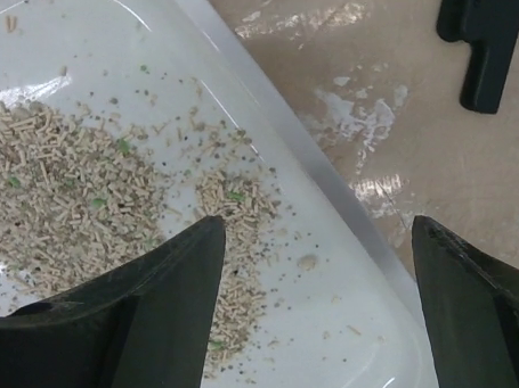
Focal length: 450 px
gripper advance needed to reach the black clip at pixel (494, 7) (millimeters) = 126
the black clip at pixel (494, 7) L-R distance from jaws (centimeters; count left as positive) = -8.8
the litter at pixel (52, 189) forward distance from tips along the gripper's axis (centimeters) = 5.4
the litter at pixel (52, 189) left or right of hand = left
